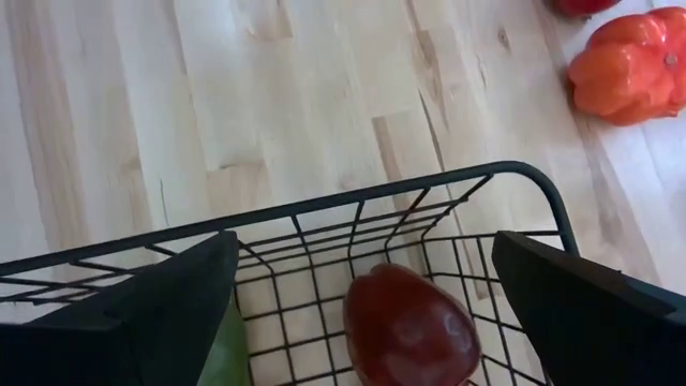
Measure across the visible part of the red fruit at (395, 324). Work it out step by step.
Physical size ≈ 7.2 cm
Edge pixels: (345, 324), (473, 324)
Size in the image = 473 - 345 = 128 px
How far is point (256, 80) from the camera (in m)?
0.272
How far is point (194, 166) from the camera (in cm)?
26.0
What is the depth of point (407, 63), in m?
0.283
